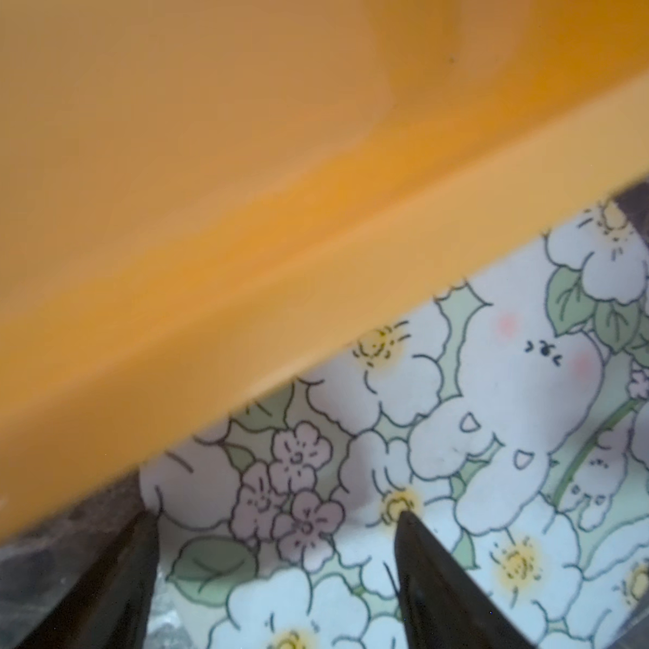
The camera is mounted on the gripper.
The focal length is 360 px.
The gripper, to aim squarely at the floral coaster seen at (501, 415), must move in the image up.
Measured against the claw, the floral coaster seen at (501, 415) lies right.
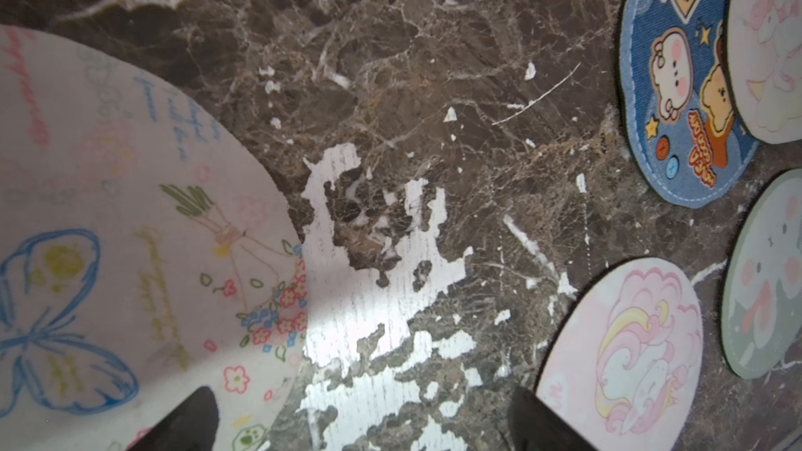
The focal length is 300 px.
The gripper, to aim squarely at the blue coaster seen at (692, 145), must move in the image up.
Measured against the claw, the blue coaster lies right.
